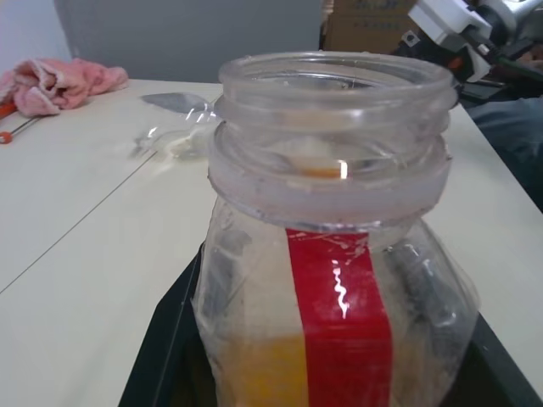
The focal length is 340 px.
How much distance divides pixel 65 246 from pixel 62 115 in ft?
1.093

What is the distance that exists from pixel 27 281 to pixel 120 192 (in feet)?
0.391

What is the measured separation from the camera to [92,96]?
1.922ft

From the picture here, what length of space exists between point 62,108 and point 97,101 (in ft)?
0.189

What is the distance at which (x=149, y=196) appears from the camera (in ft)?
1.053

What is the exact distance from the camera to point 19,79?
0.513 meters

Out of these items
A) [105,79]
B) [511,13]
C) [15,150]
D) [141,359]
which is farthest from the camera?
[105,79]

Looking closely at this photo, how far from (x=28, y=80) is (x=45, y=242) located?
0.384 m

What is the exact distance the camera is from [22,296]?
221mm

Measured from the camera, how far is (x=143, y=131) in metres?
0.423

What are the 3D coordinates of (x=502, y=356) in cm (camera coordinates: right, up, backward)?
(4.3, -2.8, -6.2)

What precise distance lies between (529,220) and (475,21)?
17.0 cm

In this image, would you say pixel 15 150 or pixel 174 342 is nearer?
pixel 174 342

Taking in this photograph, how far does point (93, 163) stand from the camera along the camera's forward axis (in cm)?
37.7

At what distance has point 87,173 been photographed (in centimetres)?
35.9

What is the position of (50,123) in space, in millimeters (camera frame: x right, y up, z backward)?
(-321, 119, -482)

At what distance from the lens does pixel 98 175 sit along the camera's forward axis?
1.161 ft

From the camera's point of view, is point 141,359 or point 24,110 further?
point 24,110

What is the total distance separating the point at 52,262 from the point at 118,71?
477mm

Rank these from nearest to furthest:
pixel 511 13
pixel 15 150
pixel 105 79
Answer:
pixel 511 13
pixel 15 150
pixel 105 79

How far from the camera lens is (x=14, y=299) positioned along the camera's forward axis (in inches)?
8.63

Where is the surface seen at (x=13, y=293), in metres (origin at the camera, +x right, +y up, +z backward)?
(-0.174, -0.060, -0.223)

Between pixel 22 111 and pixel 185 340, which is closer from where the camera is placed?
pixel 185 340
